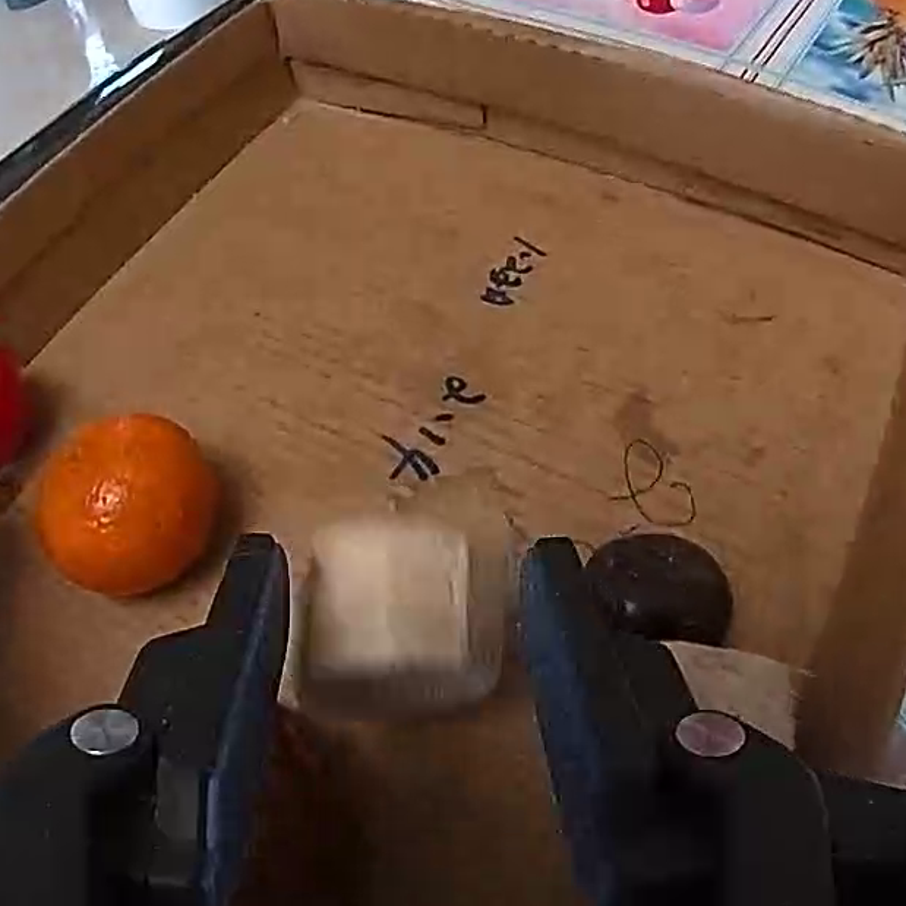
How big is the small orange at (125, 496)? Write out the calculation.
Real span ≈ 3.4 cm
Edges: (125, 416), (125, 596)
Span in the image = 596 − 416 = 180 px
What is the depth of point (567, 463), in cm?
17.7
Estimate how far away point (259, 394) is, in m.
0.200
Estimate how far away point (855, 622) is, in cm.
13.4
